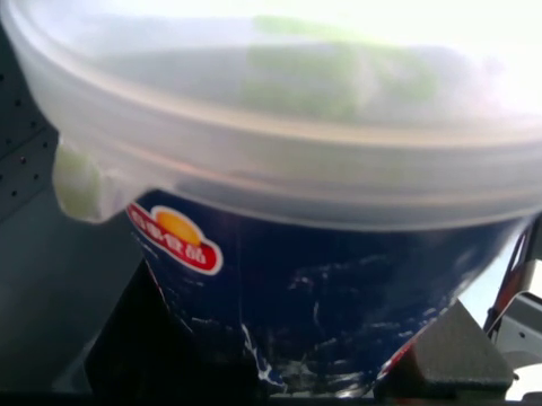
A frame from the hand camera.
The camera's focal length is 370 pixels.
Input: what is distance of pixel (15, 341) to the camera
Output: Approximately 26.7 centimeters.
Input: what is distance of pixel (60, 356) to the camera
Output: Approximately 26.2 centimeters.
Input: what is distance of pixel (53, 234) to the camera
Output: Approximately 32.5 centimeters.
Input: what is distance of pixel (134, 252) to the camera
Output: Approximately 31.8 centimeters.
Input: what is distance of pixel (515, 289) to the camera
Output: Approximately 44.0 centimeters.
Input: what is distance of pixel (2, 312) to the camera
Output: Approximately 27.9 centimeters.
